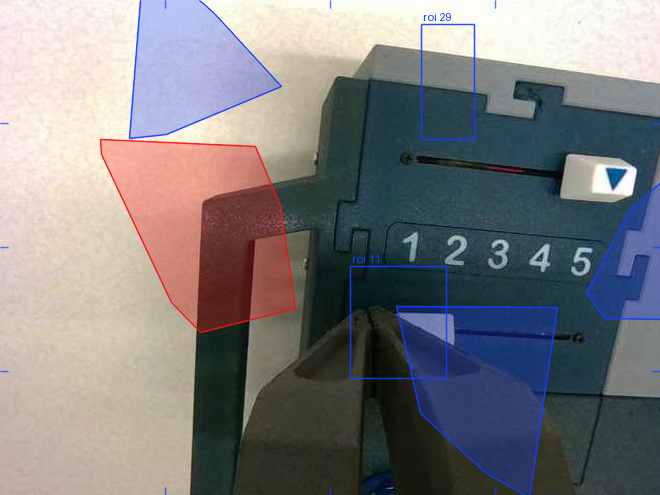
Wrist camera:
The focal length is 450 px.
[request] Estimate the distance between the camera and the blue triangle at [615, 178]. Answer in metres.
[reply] 0.130
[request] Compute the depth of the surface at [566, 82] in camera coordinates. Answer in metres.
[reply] 0.139
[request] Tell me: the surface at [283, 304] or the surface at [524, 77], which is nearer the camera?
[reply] surface at [524, 77]
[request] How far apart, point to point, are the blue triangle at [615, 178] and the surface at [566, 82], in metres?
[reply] 0.035
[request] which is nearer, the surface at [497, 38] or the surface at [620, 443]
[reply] surface at [620, 443]
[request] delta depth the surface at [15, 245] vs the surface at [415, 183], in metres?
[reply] 0.080
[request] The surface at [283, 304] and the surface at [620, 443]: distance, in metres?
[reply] 0.159
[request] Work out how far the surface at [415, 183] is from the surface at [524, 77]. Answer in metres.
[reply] 0.047
